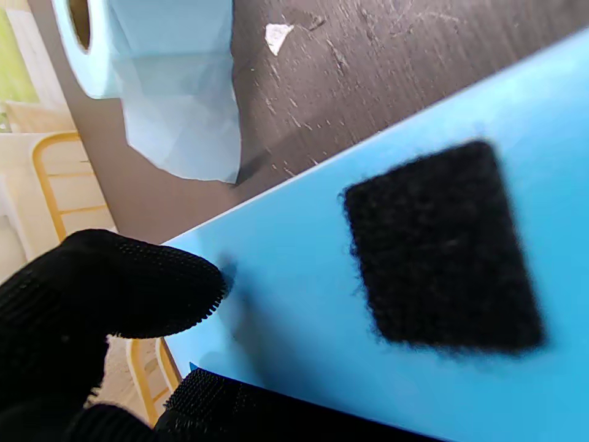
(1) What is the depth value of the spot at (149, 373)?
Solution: 0.416 metres
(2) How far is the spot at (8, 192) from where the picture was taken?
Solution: 0.376 metres
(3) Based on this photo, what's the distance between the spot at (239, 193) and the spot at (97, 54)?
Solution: 0.100 metres
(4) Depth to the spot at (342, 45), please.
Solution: 0.132 metres
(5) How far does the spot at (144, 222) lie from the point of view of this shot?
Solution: 0.354 metres
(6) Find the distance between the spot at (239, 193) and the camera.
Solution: 0.207 metres
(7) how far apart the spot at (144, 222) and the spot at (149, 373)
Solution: 0.209 metres
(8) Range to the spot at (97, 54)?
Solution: 0.151 metres
